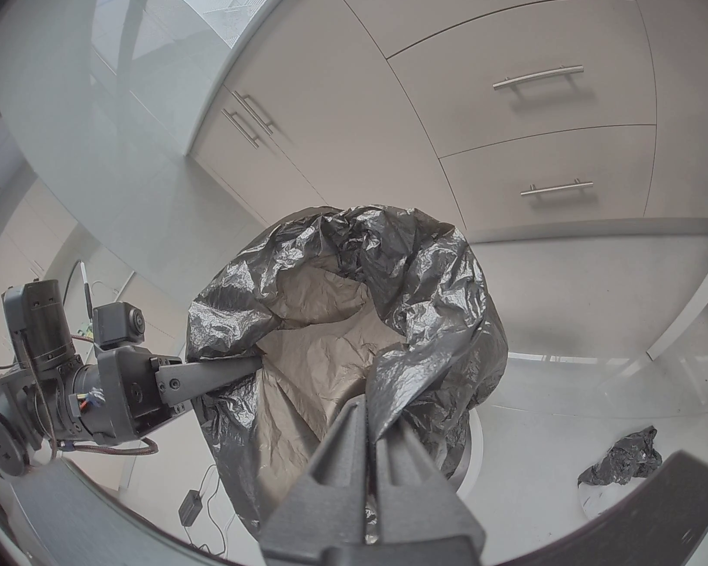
- From this vantage point, how far off is pixel (x=192, y=270), in millimetres? Format: JSON
- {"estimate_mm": 723}
- Say which is more distant from the camera: pixel (x=206, y=194) or pixel (x=522, y=367). Format: JSON
- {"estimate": "pixel (x=206, y=194)"}
- distance camera pixel (x=296, y=279)
(Unit: millimetres) Format: JSON
- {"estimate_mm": 148}
- What's the distance to pixel (x=437, y=191) from the camera position, in millimetres? Format: JSON
- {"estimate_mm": 489}
- What's the 3D distance pixel (x=437, y=191) to pixel (x=493, y=288), in millimetres? Format: JSON
- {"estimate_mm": 293}
- i need the depth for pixel (x=569, y=228)
(Unit: millimetres) Format: JSON
- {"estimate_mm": 410}
